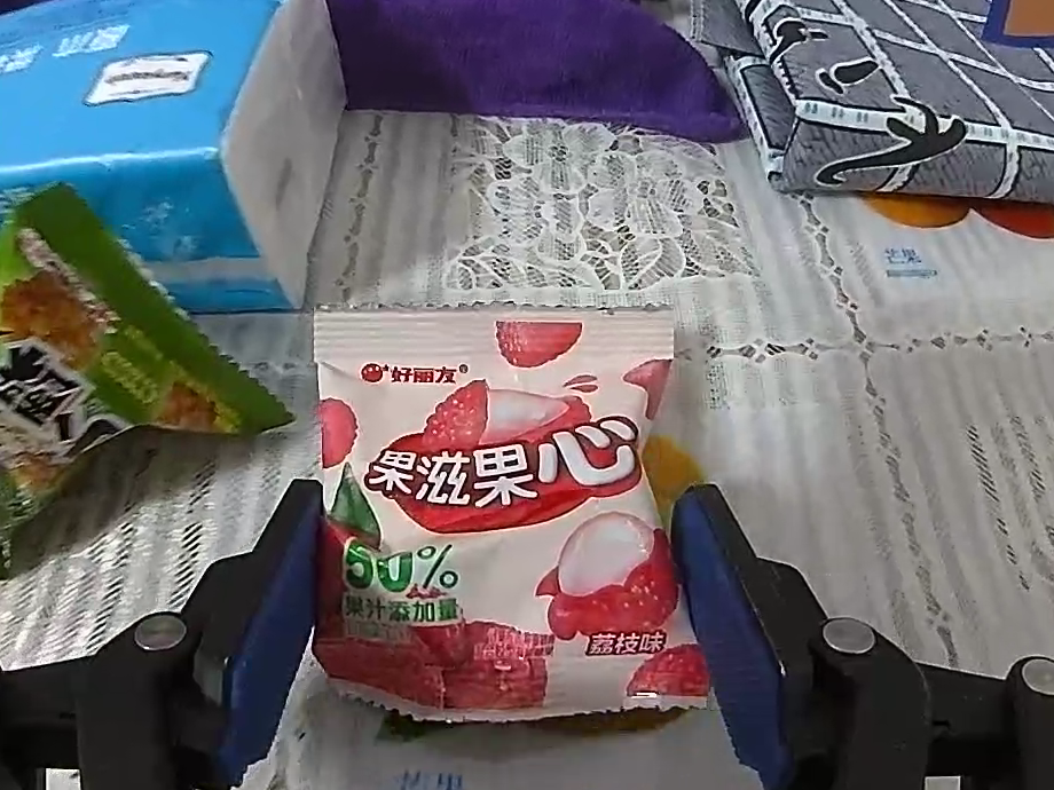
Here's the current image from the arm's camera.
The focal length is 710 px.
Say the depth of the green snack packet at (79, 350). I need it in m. 0.102 metres
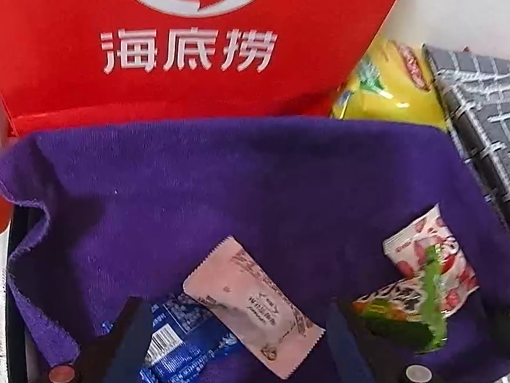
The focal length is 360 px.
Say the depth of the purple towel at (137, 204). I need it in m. 0.219 metres
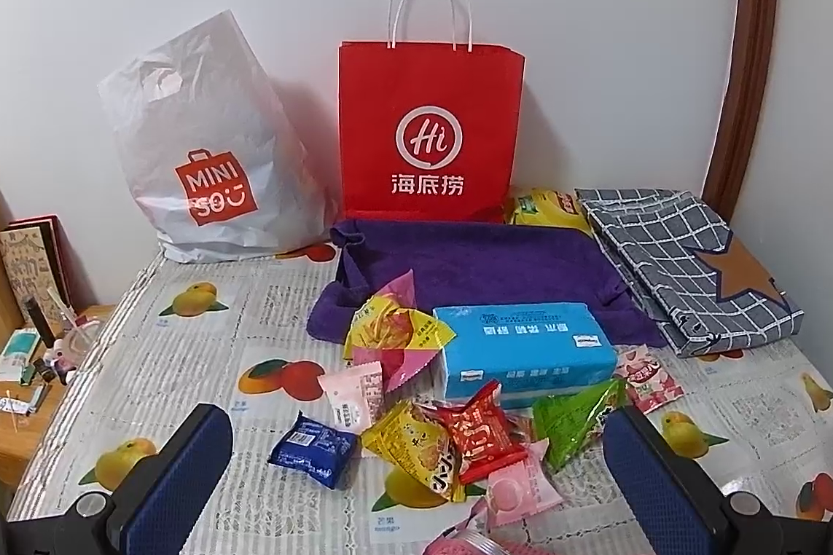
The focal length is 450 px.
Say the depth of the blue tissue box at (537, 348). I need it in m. 0.363 metres
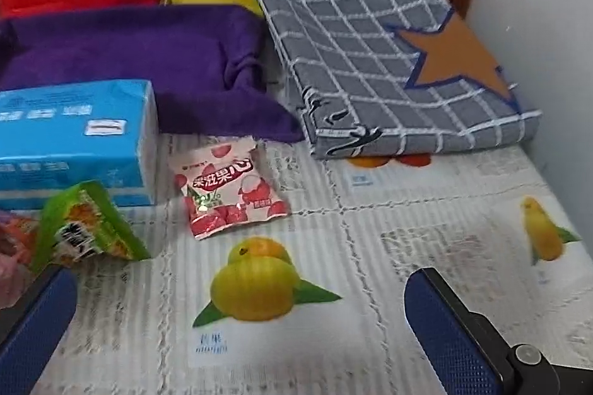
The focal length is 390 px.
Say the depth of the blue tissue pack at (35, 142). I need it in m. 0.233 metres
